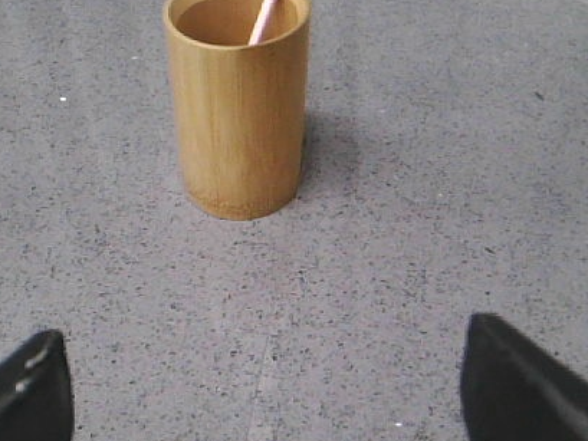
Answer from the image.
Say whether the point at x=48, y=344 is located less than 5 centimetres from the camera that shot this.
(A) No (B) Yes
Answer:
(A) No
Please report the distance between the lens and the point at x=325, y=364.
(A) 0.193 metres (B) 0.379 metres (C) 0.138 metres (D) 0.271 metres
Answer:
(B) 0.379 metres
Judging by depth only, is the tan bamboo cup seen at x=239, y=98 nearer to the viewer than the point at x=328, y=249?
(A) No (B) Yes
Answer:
(B) Yes
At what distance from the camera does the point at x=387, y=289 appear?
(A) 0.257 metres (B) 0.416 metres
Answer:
(B) 0.416 metres
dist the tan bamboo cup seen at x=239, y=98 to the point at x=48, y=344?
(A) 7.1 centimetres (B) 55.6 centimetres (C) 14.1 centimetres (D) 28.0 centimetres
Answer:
(D) 28.0 centimetres
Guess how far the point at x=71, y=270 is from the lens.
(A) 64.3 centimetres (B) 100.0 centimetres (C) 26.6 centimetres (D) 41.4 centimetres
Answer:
(D) 41.4 centimetres
